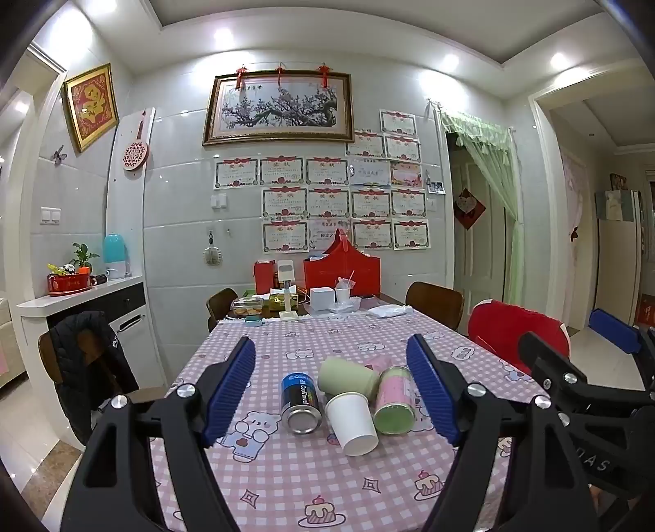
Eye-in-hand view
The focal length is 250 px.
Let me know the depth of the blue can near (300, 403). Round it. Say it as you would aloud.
fourteen inches
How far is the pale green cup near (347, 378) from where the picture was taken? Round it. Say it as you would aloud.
seventeen inches
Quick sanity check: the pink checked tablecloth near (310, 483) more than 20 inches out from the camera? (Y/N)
N
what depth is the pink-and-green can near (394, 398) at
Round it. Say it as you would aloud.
fourteen inches
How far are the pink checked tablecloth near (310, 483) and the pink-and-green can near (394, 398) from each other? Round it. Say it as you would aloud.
seven inches
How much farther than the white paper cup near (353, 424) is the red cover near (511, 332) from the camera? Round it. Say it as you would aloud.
fifteen inches
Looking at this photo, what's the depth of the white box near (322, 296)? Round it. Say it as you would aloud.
forty-five inches
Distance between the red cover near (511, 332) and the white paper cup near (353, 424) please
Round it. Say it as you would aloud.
twenty-eight inches
